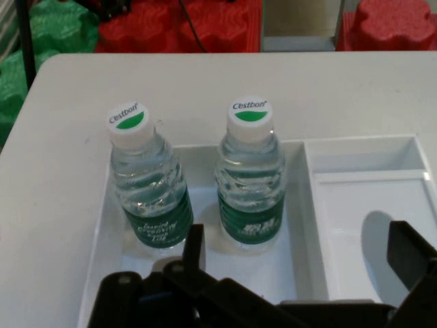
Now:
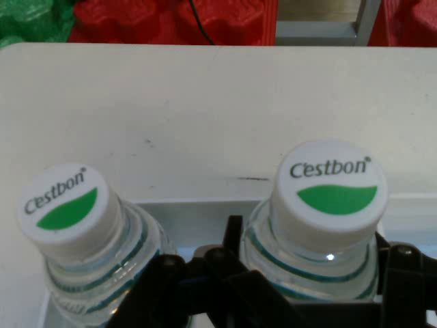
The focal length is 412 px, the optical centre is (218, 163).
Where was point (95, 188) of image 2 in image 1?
[143, 112]
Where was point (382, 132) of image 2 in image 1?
[326, 111]
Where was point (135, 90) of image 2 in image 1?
[149, 86]
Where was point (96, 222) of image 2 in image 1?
[143, 126]
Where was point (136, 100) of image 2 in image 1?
[150, 93]
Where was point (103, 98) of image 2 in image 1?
[126, 92]
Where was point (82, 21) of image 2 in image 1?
[105, 38]
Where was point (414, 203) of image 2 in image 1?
[330, 145]
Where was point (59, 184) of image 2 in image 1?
[125, 110]
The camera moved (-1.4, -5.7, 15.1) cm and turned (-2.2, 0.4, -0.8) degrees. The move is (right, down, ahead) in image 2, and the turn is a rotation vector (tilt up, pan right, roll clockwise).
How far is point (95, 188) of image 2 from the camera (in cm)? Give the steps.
Same point in image 1: (143, 112)
Lens distortion: small
With the camera's turn undone = (143, 112) rotated by (2.2, -0.4, 0.8) degrees = (140, 95)
Shift in y = 95 - 188 = -93 px
Pixels from centre = 95 - 163 = -68 px
Depth = (focal length · move down - pixels from centre · move ahead) / shift = (412 · (-5.7) - (-68) · 15.1) / (-93) = (-2348.4 - (-1026.8)) / (-93) = -1321.6 / (-93) = 14.2 cm
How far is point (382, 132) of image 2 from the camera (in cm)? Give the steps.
Same point in image 1: (326, 111)
Lens distortion: small
With the camera's turn undone = (326, 111) rotated by (2.2, -0.4, 0.8) degrees = (324, 96)
Shift in x = 324 - 382 = -58 px
Pixels from centre = 324 - 218 = 106 px
Depth = (focal length · move right - pixels from centre · move ahead) / shift = (412 · (-1.4) - 106 · 15.1) / (-58) = (-576.8 - 1600.6) / (-58) = -2177.4 / (-58) = 37.5 cm
